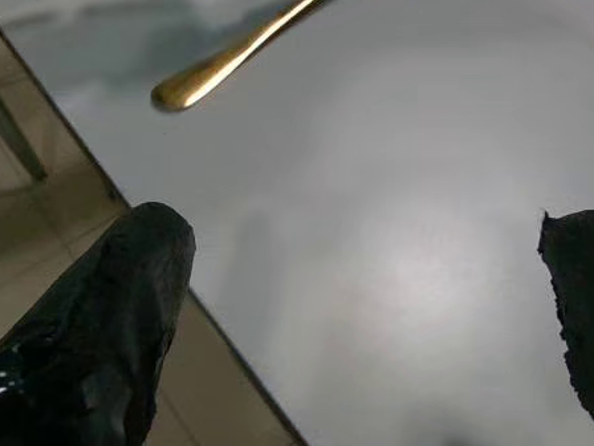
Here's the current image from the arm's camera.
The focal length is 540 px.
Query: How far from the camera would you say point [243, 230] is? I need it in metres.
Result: 0.198
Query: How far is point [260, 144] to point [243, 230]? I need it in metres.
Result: 0.039
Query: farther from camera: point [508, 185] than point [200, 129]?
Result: No
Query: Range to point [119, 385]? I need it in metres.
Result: 0.071
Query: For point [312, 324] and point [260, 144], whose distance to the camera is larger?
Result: point [260, 144]
